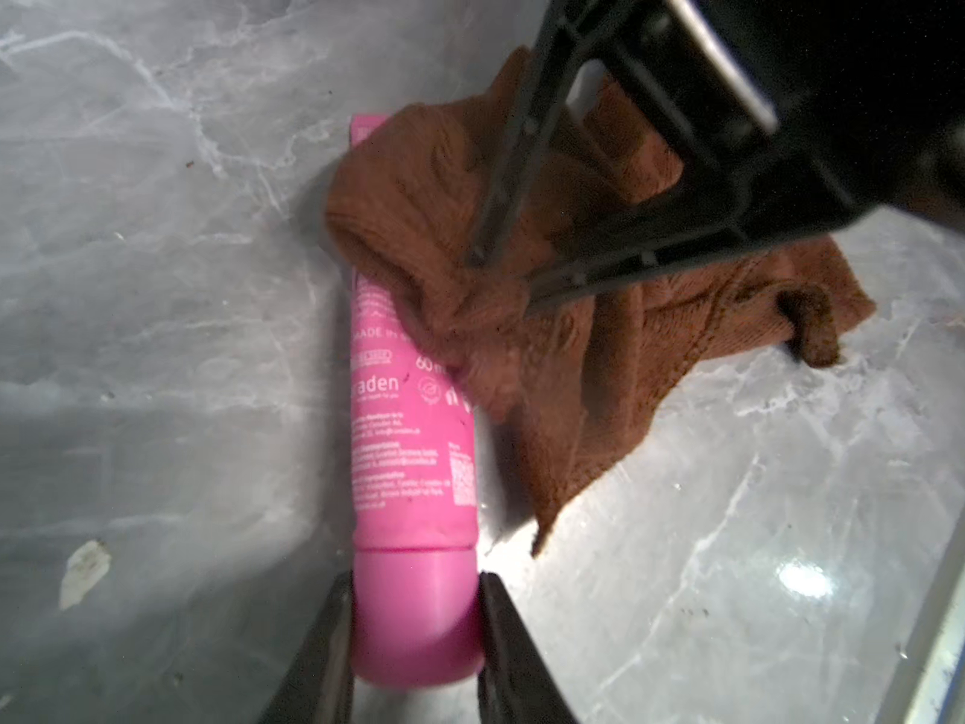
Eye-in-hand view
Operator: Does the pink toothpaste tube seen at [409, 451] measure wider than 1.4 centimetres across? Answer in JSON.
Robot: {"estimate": true}
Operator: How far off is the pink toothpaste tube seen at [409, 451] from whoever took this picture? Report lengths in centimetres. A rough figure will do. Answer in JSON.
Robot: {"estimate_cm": 9}
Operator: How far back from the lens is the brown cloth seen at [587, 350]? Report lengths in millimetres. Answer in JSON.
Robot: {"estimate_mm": 113}
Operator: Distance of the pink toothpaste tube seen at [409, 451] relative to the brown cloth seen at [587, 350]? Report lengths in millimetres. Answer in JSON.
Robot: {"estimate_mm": 58}
